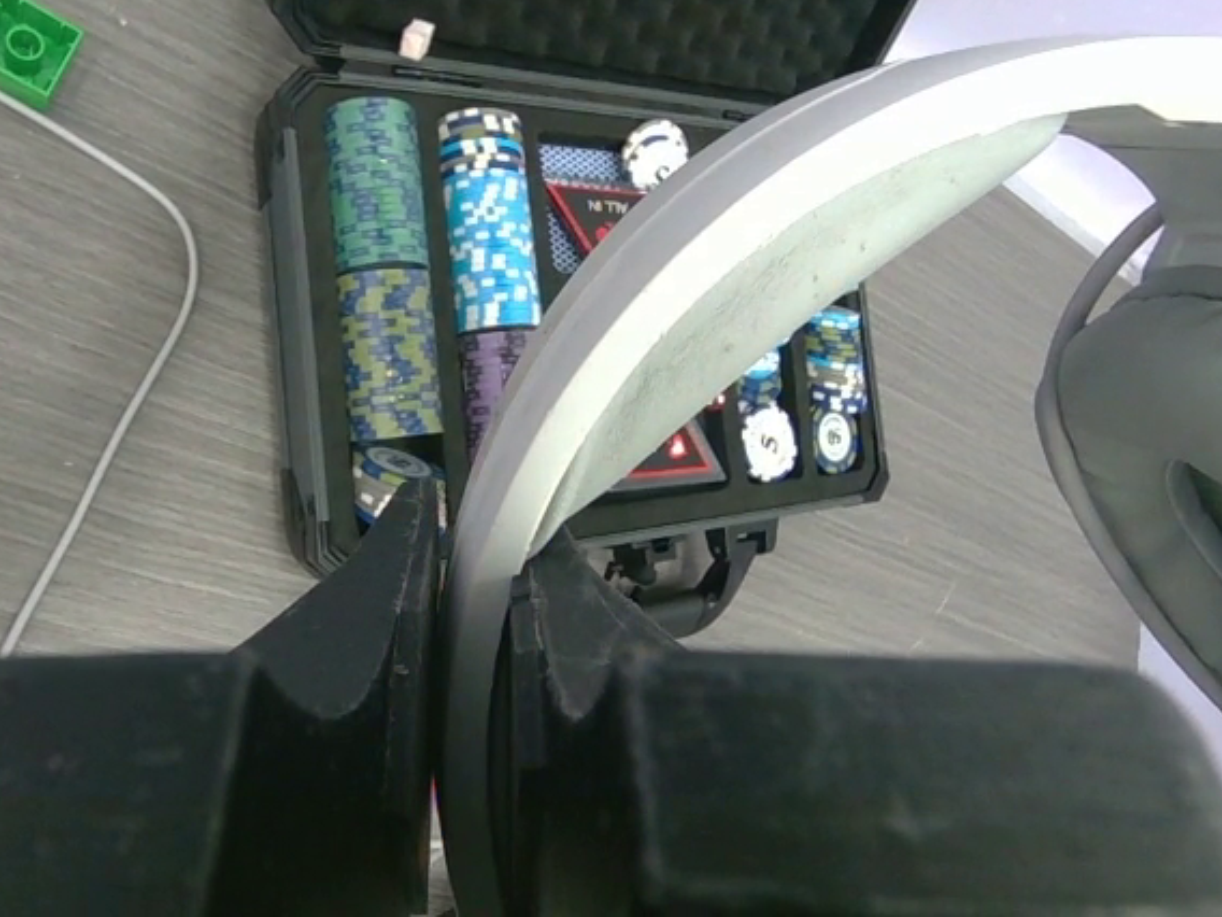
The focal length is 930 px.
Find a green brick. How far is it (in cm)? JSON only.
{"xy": [24, 44], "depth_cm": 35.9}
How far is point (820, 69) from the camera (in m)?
0.51
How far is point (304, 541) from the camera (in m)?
0.38
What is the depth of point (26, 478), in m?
0.35
